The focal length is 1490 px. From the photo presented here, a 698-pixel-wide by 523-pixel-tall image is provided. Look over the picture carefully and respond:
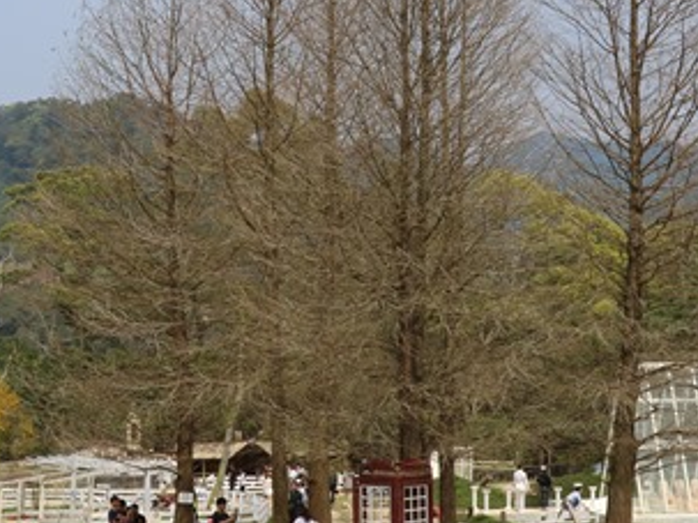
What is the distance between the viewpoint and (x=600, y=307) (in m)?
55.0

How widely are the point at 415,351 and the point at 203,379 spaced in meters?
4.12

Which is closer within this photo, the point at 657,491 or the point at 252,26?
the point at 252,26

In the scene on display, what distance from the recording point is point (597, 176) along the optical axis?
2816 centimetres

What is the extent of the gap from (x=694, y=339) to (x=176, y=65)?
12319 millimetres

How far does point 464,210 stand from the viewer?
27.7 metres

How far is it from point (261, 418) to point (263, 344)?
142 inches

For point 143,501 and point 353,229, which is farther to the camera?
point 143,501

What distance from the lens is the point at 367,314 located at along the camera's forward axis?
26.9m

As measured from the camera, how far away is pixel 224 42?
3043 centimetres

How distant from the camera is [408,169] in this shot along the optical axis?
27.3m

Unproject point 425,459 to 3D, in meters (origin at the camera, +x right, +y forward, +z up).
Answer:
(1.39, 27.45, -3.61)

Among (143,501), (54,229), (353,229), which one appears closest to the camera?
(353,229)

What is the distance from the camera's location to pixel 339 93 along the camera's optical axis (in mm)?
28204

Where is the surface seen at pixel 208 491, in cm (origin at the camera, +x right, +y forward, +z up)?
(-438, 4690, -716)

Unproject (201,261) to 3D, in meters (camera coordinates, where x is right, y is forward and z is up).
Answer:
(-3.05, 30.89, 0.01)

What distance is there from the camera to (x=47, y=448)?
59190mm

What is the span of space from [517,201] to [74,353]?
53.8ft

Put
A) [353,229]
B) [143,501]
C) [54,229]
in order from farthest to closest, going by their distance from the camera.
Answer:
[143,501] > [54,229] > [353,229]

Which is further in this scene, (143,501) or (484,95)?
(143,501)

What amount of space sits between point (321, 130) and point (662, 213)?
21.8 ft

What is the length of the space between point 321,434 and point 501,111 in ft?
22.4

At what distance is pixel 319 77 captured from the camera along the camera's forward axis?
2894 centimetres
